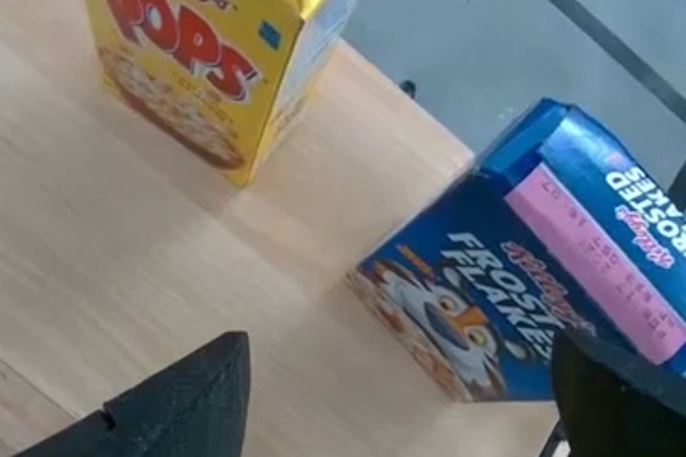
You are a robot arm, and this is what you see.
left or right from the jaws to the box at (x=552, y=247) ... right
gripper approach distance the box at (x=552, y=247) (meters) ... 0.04
